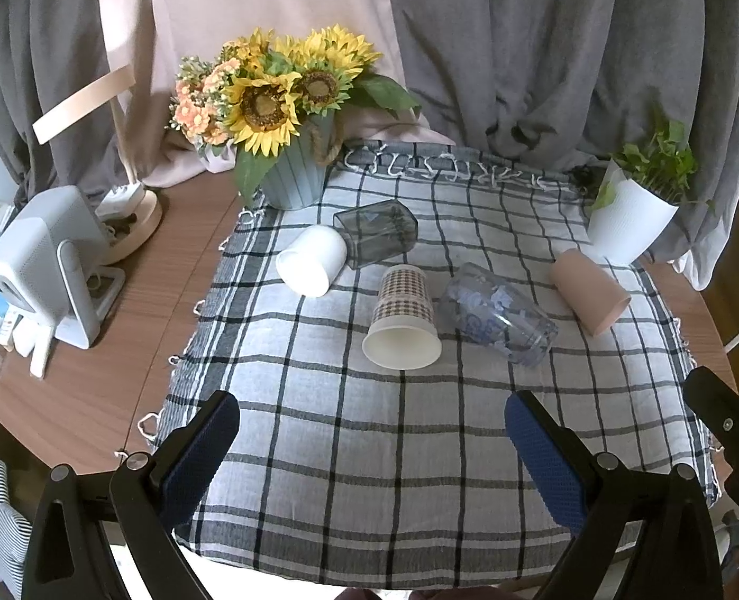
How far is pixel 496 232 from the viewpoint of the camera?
470 mm

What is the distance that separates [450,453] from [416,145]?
50.1 cm

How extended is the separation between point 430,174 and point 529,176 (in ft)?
0.65

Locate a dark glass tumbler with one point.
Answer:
(376, 233)

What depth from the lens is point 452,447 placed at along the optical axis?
0.928 feet

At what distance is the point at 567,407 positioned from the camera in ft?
0.99

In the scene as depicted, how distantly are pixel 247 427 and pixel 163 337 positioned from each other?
17.2cm

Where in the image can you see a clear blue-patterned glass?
(498, 315)

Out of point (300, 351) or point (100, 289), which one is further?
point (100, 289)

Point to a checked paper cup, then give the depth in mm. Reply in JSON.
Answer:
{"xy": [402, 320], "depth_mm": 288}

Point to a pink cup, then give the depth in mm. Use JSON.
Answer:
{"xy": [590, 291], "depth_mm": 336}

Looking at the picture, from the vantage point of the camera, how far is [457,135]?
0.55m

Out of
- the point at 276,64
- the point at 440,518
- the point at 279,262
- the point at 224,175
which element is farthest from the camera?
the point at 224,175

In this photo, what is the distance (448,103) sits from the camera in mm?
512

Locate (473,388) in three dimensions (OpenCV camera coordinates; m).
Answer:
(0.108, 0.092, 0.320)

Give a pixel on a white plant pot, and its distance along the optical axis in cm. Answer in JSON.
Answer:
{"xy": [630, 222], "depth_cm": 37.8}

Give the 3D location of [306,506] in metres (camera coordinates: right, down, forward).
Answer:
(-0.057, 0.185, 0.246)

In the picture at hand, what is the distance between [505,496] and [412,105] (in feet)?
1.71

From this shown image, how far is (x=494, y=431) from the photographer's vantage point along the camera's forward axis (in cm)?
29.1

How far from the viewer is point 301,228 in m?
0.47

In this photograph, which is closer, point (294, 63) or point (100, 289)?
point (294, 63)

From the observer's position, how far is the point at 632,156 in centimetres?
31.4

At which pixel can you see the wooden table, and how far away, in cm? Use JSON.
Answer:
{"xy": [164, 270], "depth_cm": 42.0}
